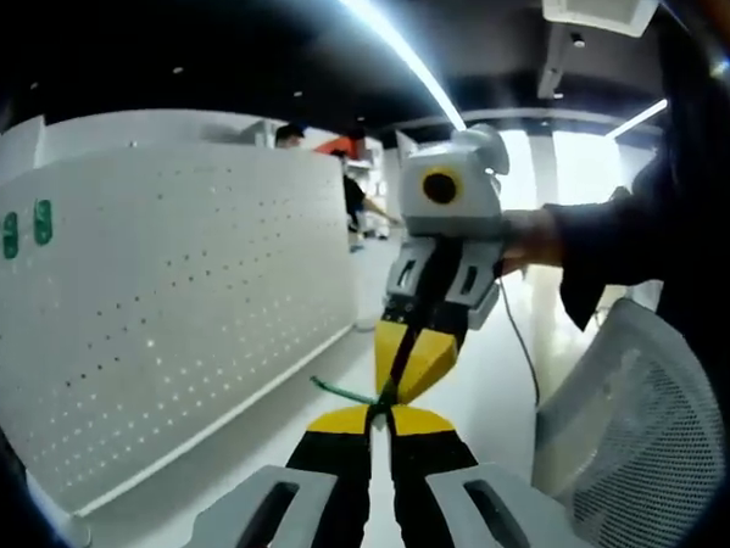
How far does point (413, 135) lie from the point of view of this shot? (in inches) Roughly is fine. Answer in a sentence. Point (413, 135) is at a depth of 196 in.
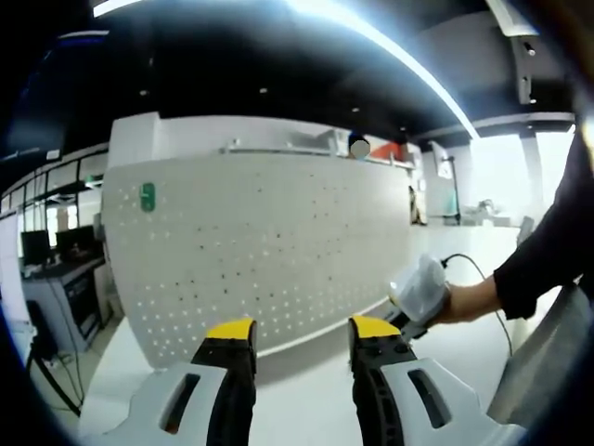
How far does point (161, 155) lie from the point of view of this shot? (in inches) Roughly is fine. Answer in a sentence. Point (161, 155) is at a depth of 81 in.
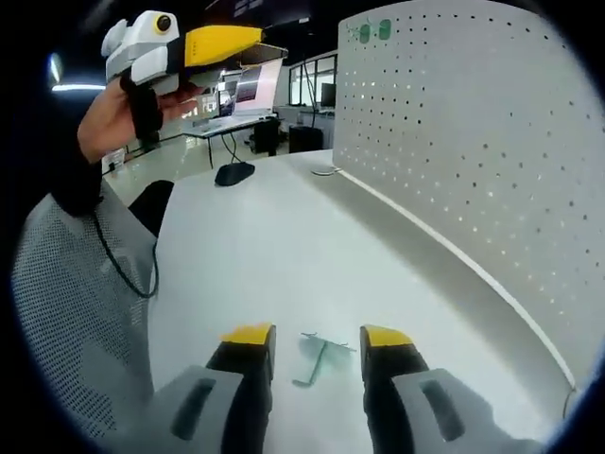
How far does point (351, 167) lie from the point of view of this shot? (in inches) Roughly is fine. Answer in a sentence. Point (351, 167) is at a depth of 16 in.
